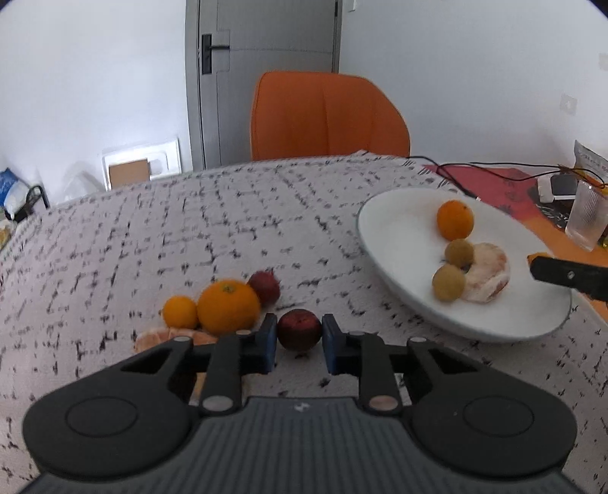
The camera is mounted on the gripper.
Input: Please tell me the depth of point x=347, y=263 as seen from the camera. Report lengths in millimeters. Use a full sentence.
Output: The scene depth at point x=347, y=263 is 236 millimetres.
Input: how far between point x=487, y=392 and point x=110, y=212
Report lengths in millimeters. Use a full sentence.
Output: The estimated distance from point x=110, y=212 to point x=487, y=392 is 387 millimetres.
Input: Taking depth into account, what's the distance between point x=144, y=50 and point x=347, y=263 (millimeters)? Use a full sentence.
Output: The distance separating point x=144, y=50 and point x=347, y=263 is roughly 1580 millimetres.
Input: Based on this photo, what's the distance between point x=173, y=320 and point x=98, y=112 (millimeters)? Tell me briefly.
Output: Straight-line distance, point x=173, y=320 to point x=98, y=112: 1615 millimetres.
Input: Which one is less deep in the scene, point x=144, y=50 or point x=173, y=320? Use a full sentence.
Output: Of the two, point x=144, y=50 and point x=173, y=320, the one nearest the camera is point x=173, y=320.
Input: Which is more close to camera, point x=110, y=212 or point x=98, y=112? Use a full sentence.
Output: Checking point x=110, y=212 against point x=98, y=112, the one with less depth is point x=110, y=212.
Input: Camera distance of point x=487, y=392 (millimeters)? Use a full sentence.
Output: In camera coordinates, point x=487, y=392 has a depth of 55 millimetres.
